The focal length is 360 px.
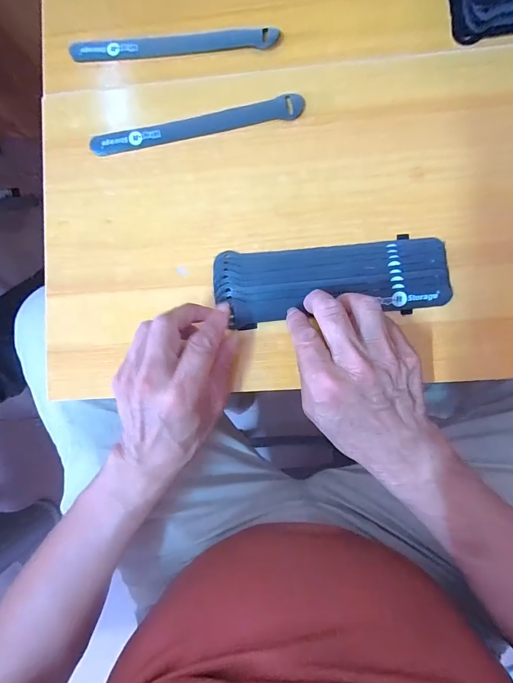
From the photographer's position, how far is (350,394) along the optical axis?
0.240 m

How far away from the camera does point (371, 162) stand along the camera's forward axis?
0.327 metres

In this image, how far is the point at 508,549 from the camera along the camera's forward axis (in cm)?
25.5

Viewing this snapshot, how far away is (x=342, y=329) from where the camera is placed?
251 millimetres

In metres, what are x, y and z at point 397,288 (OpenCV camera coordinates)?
(0.122, -0.046, 0.311)

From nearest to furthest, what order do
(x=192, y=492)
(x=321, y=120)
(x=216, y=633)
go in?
1. (x=216, y=633)
2. (x=321, y=120)
3. (x=192, y=492)

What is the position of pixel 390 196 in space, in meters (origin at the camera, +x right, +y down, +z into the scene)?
(0.121, -0.131, 0.323)

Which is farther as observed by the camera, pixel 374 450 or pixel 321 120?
pixel 321 120

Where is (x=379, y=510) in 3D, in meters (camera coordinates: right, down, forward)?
(0.135, 0.187, 0.395)

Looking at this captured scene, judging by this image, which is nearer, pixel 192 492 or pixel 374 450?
pixel 374 450

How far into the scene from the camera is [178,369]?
0.261 meters

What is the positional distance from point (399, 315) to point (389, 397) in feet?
0.319

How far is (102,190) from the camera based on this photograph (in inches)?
13.26

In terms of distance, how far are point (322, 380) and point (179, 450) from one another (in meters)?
0.125

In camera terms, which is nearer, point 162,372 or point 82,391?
point 162,372

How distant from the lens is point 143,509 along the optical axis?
0.290 metres

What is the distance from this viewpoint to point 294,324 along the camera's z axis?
285 millimetres

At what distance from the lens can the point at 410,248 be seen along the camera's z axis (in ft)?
1.024

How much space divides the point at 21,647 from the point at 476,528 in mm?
331

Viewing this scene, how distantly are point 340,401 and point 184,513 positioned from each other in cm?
22.5

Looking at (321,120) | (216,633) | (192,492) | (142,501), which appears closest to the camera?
(216,633)

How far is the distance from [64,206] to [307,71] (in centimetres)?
25.9

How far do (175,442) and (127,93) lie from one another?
32.6cm
